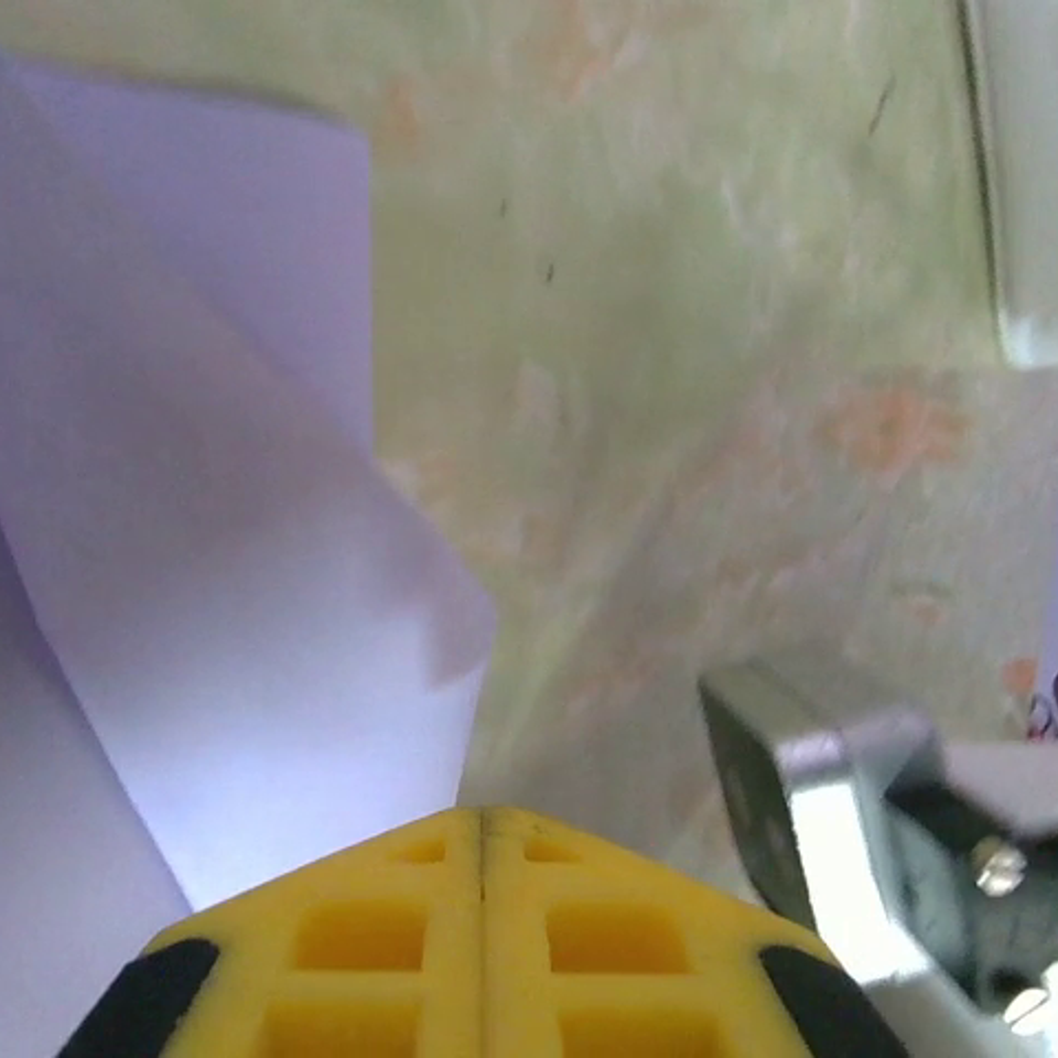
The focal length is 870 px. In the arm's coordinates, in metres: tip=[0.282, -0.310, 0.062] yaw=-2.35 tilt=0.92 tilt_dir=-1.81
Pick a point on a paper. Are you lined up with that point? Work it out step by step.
Paper: pixel (270, 638)
Where the gripper would land if lowered straight down: (244, 711)
Gap right in the picture ≈ 0.004 m
Gap up in the picture ≈ 0.011 m
Picture right, in the arm's axes = (cos(yaw), sin(yaw)) = (cos(-2.35), sin(-2.35)) = (-0.703, -0.711)
Picture up, in the arm's axes = (-sin(yaw), cos(yaw)) = (0.711, -0.703)
Move = gap right × picture right + gap up × picture up = 0.004 × (-0.703, -0.711) + 0.011 × (0.711, -0.703) = (0.005, -0.011) m
New position = tip + move = (0.282, -0.310) + (0.005, -0.011) = (0.287, -0.321) m
Distance to move = √(0.005² + (-0.011)²) = 0.012 m
Lined up (within 0.02 m)? 0.012 < 0.02, so yes
